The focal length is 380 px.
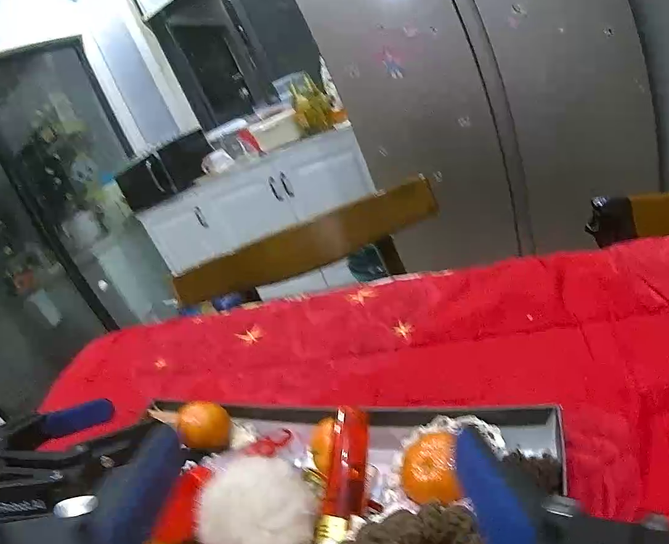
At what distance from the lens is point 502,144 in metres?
0.927

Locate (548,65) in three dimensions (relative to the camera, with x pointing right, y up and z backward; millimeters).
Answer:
(553, 557, -766)

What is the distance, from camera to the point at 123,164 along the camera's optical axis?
201.0 centimetres

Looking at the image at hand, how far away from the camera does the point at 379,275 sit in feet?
4.954

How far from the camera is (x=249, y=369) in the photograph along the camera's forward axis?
13.77 inches

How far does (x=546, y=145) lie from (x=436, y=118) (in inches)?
12.31

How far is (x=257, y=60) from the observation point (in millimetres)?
1746

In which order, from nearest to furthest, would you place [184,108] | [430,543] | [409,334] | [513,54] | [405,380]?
[430,543] → [405,380] → [409,334] → [513,54] → [184,108]

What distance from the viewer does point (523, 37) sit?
2.458ft

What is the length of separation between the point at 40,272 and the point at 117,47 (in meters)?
1.402

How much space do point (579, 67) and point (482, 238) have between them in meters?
0.605

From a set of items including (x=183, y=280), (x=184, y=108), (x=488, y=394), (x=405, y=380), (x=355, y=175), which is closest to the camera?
(x=488, y=394)

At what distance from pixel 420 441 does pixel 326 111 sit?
153.7 centimetres

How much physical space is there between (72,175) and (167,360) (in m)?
1.836

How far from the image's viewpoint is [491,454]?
87 millimetres

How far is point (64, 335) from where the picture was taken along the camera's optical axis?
4.858 feet

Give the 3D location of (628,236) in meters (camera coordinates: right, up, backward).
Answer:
(0.354, 0.057, -0.357)

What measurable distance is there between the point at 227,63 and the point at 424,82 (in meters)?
1.369

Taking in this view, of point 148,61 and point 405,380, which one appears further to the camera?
point 148,61

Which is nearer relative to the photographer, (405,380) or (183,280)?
(405,380)

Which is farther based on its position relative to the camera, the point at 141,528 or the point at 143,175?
the point at 143,175

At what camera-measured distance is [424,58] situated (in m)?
0.863

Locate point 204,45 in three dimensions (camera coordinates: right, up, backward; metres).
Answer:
(-0.695, 1.290, -1.763)
